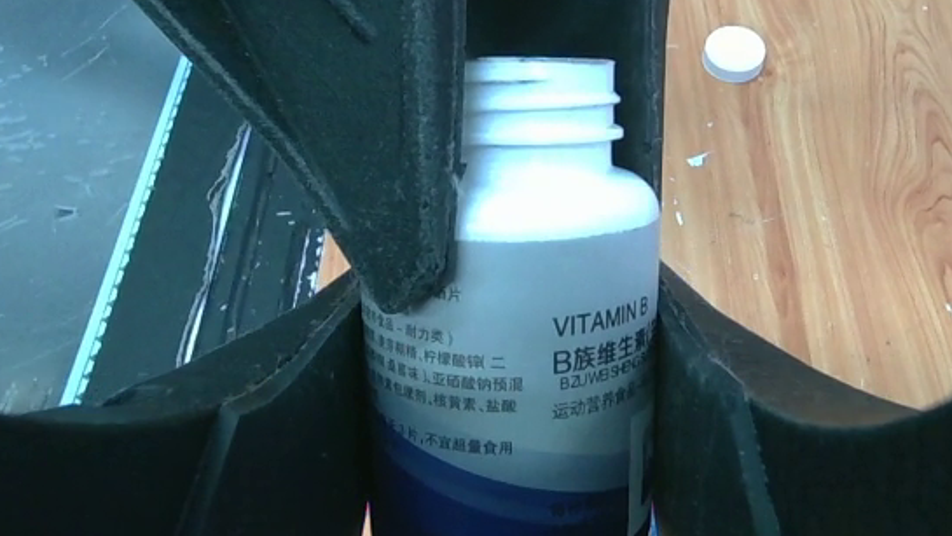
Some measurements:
**Question:** How far am I from the white cap at (734,54), measured at the fingertips?
A) 13.4 in
B) 27.0 in
C) 6.7 in
**Answer:** A) 13.4 in

